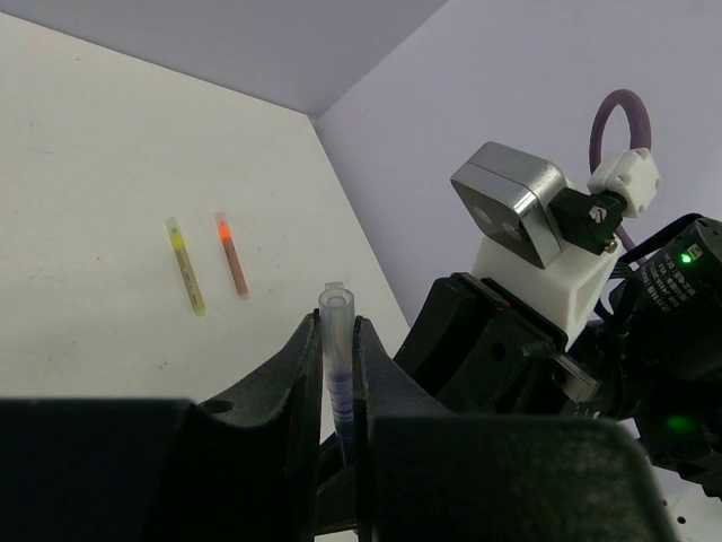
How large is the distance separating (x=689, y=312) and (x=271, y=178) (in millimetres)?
611

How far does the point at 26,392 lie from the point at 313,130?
691 mm

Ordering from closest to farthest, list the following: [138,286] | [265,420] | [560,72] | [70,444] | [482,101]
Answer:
[70,444], [265,420], [138,286], [560,72], [482,101]

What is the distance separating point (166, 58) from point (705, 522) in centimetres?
95.9

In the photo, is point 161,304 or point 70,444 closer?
point 70,444

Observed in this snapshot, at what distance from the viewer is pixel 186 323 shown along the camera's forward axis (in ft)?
1.530

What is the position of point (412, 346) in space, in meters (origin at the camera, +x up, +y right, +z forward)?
(-0.032, 0.023, 0.197)

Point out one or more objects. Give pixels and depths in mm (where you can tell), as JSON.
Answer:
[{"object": "clear cap", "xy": [336, 308]}, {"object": "yellow-green pen", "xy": [183, 265], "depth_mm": 492}, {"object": "orange-brown pen", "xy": [231, 254], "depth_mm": 555}]

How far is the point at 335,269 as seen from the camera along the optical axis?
724mm

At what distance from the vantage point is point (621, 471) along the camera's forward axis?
3.2 centimetres

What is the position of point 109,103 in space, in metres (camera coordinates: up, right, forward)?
(0.203, -0.298, 0.522)

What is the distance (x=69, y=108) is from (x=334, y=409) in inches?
19.47

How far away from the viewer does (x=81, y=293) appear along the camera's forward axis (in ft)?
1.303

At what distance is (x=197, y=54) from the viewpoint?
25.13 inches

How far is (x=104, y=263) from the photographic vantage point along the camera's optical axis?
0.426 m

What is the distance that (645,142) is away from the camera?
0.166m

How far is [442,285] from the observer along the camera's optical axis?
0.635ft

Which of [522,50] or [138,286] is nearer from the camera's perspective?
[138,286]
